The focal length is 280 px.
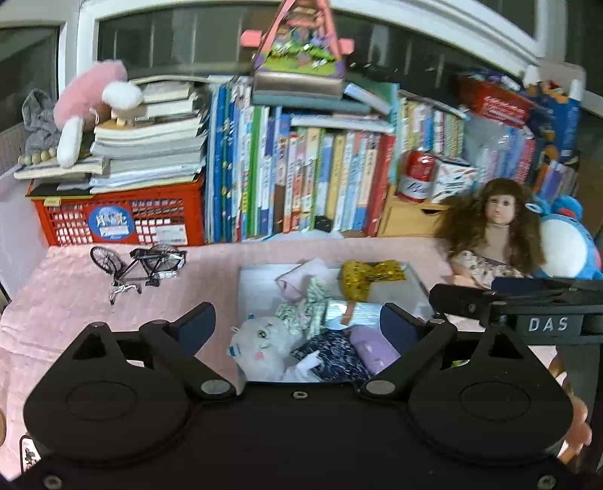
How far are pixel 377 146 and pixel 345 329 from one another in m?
0.37

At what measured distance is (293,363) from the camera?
320 mm

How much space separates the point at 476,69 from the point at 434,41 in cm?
15.6

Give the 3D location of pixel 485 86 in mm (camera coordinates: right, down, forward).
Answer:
(454, -370, 504)

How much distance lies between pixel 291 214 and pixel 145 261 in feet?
0.99

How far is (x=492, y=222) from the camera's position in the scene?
18.95 inches

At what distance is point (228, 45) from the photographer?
584mm

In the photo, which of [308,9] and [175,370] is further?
[308,9]

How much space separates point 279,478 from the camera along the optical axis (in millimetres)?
35

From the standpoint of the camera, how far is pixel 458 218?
0.55 meters

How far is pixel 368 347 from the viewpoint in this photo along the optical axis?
0.30 meters

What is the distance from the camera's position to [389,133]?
50.1 cm

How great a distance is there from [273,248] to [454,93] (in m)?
0.66

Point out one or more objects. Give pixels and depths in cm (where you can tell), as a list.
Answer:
- lilac cloth (371,348): 29.5 cm
- blue plush toy (569,245)
- small model bicycle (139,264): 43.9 cm
- dark floral cloth (331,356): 30.9 cm
- green checked cloth (314,305): 35.5 cm
- gold sequin bow (371,275): 43.9 cm

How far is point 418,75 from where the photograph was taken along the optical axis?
0.68 m

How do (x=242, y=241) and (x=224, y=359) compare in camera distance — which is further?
(x=242, y=241)

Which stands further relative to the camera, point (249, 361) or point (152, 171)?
point (152, 171)

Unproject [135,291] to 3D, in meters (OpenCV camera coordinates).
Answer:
(-0.268, 0.088, 0.398)
